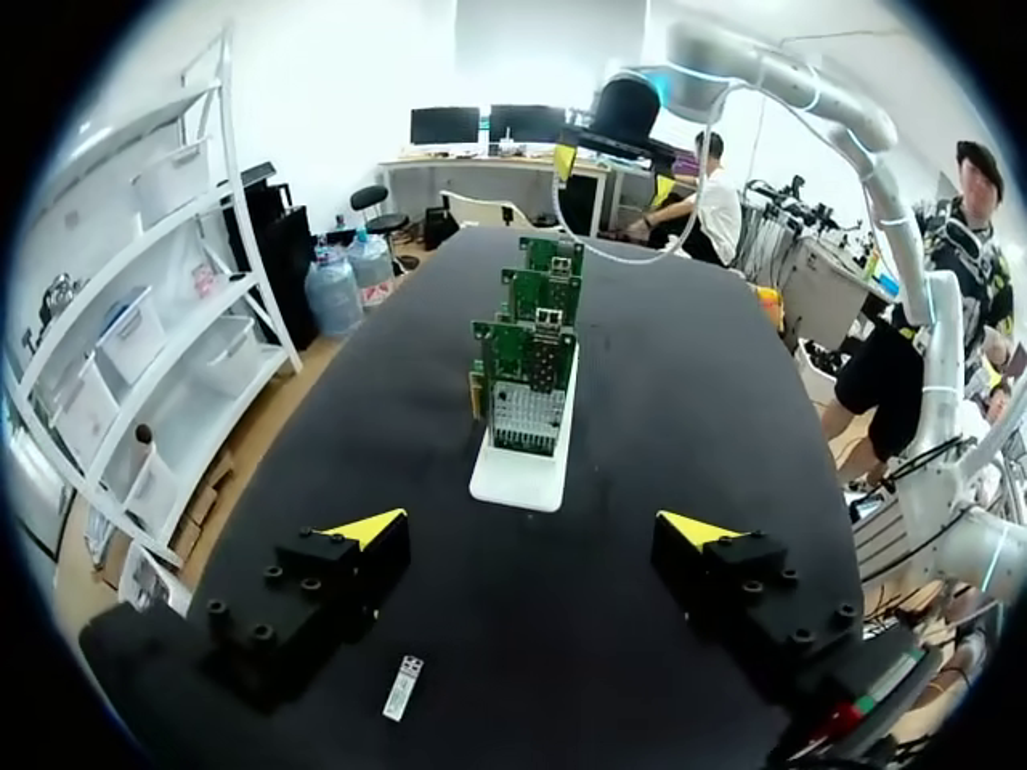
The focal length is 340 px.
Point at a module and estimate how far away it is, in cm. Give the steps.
Location: (519, 377)
Edge pixels: (479, 341), (575, 349)
Span in pixels = sqrt((575 - 479)^2 + (349 - 341)^2) = 96 px
Actual span: about 5.8 cm
Depth = focal length * actual span / span in pixels = 340 * 5.8 / 96 = 20.5 cm
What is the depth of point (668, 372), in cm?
40.5
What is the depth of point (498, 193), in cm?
268.9
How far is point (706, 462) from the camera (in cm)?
31.2
